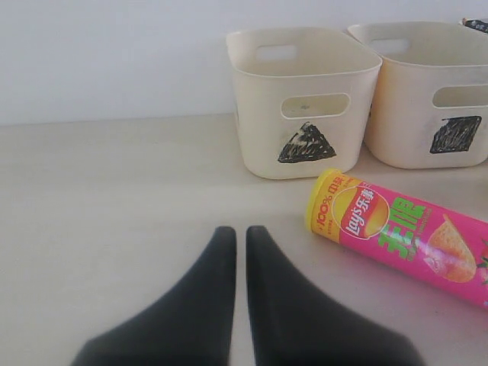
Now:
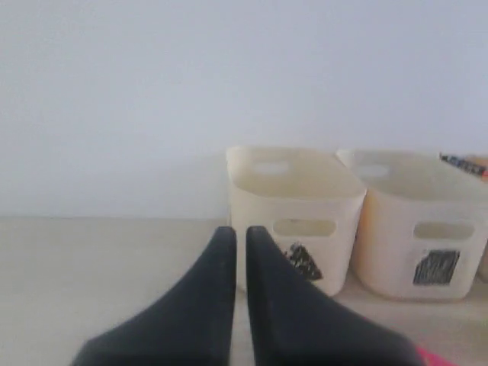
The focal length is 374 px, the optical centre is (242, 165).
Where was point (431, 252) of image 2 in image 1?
[450, 119]
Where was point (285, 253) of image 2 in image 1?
[296, 134]
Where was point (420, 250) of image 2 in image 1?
[439, 119]
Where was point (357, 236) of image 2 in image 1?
[371, 112]
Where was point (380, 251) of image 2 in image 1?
[395, 124]
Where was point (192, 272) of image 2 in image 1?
on the gripper
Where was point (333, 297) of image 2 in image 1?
[347, 175]
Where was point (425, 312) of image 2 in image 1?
[441, 180]
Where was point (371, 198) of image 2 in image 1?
[387, 68]
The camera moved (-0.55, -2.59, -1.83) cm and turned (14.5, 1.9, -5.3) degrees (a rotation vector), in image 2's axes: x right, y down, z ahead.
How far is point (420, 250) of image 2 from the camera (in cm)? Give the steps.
Match in image 1: (439, 119)
Lens distortion: small
Without the rotation = (439, 119) rotated by (-14.5, -1.9, 5.3) degrees = (424, 232)
Parallax in y = 232 - 250 = -18 px
Pixels from centre = 232 - 165 = 67 px
Depth = (focal length * move down - pixels from centre * move ahead) / parallax = (374 * (-2.59) - 67 * (-1.83)) / (-18) = (-968.66 - (-122.61)) / (-18) = -846.05 / (-18) = 47.0 cm
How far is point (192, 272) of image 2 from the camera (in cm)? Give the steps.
Match in image 1: it moves with the camera, so can't triangulate
Depth by eye: about 8.5 cm
